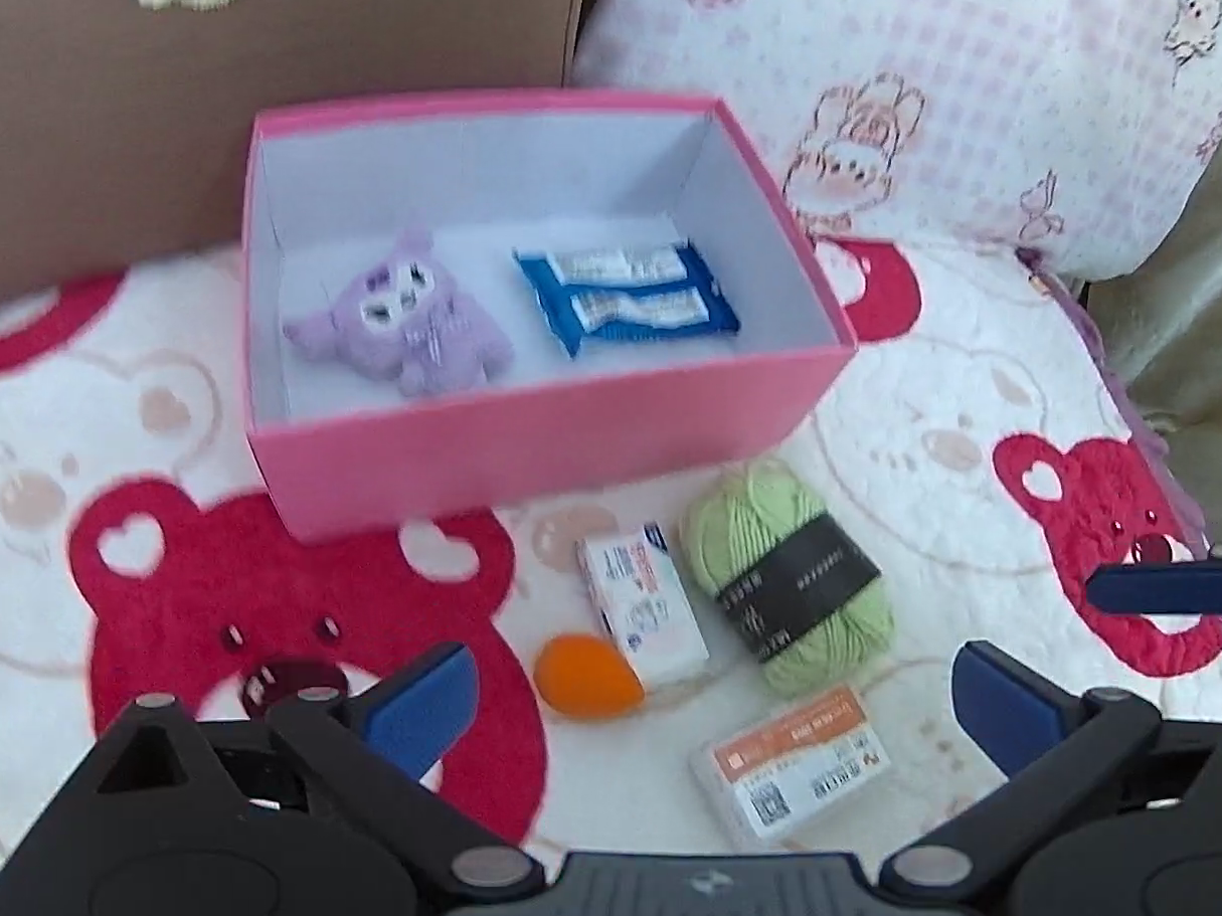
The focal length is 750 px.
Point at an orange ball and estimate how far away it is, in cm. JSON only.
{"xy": [585, 674], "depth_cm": 33.2}
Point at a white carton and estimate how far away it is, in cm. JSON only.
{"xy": [641, 603], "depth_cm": 36.8}
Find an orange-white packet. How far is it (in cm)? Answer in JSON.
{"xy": [797, 764], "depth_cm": 33.5}
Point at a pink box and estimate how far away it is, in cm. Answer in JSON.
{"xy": [540, 447], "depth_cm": 34.2}
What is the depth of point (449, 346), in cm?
38.1
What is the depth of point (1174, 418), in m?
0.865
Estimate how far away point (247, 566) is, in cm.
32.2
